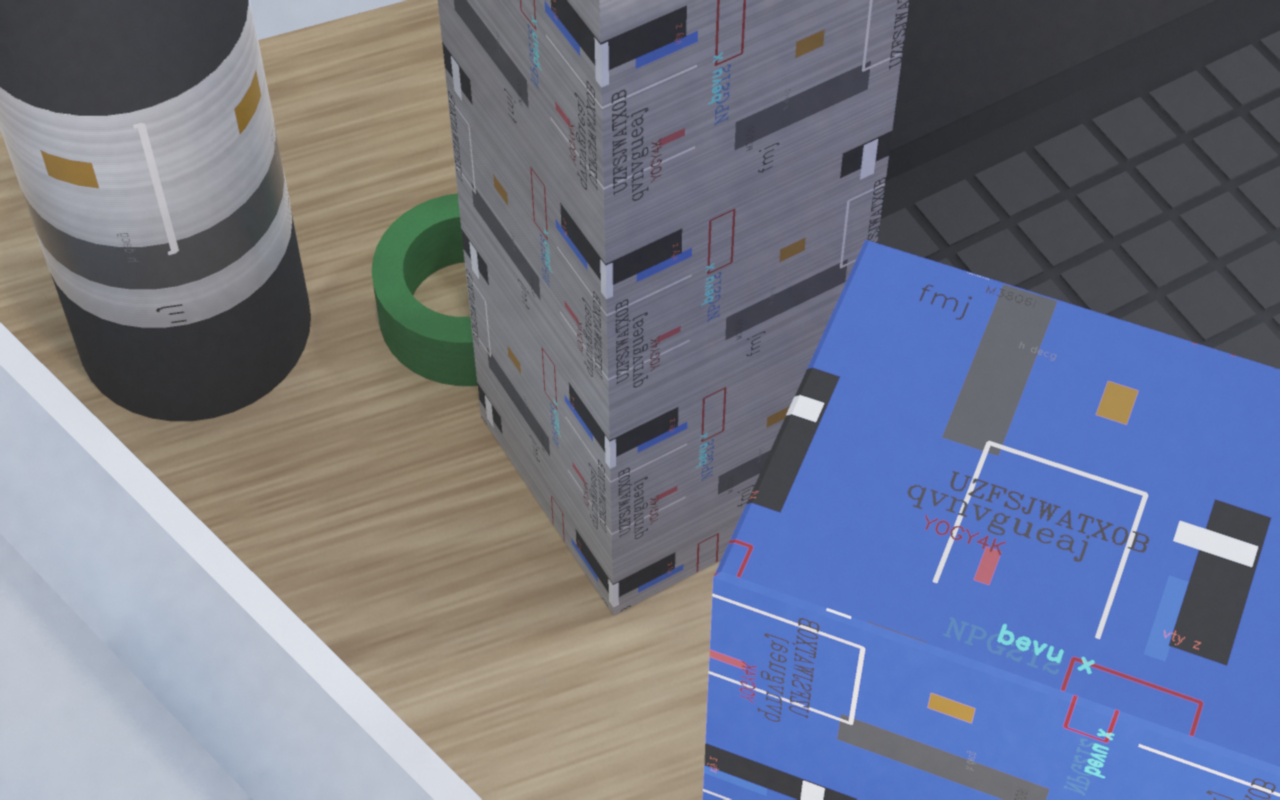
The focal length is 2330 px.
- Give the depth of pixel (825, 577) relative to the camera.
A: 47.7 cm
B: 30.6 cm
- B: 30.6 cm
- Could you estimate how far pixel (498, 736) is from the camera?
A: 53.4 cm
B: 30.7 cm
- A: 53.4 cm
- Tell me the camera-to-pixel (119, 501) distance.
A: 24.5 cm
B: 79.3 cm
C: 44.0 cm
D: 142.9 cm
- C: 44.0 cm
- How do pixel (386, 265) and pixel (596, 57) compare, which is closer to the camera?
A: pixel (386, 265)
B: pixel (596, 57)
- B: pixel (596, 57)
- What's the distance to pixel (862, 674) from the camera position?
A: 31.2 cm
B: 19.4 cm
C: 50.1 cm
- A: 31.2 cm
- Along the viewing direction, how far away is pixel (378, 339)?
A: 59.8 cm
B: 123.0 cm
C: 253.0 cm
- A: 59.8 cm
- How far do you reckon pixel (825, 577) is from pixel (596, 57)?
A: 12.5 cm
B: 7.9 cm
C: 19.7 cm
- A: 12.5 cm
